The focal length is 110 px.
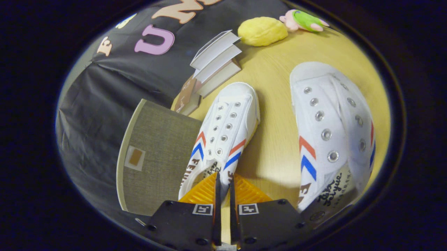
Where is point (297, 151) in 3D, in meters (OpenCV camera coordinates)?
(0.089, 0.031, 0.121)

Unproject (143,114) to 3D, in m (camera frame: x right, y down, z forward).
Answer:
(-0.159, -0.033, 0.177)

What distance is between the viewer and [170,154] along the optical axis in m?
0.196

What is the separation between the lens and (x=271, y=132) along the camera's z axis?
6.30 inches

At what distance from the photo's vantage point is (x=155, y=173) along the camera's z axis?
157 mm

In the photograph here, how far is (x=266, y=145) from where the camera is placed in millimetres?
159

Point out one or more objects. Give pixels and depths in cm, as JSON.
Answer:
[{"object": "grey fabric storage box", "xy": [157, 160], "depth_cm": 17.1}, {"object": "white canvas shoe", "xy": [227, 122], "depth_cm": 14.5}, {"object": "wooden table", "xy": [276, 146], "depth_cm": 14.7}]

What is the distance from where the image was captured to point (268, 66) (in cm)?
21.1

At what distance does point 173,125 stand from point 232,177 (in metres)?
0.175

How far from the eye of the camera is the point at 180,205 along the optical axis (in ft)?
0.204

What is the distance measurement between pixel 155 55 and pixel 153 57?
2.4 centimetres

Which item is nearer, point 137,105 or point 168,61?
point 168,61

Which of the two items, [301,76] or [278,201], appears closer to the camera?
[278,201]

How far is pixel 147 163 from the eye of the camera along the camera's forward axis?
0.503 feet

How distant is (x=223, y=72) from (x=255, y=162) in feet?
0.935

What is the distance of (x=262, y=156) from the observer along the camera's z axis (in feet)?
0.515

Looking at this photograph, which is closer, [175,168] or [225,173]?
[225,173]

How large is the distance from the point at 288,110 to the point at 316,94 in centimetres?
7.1
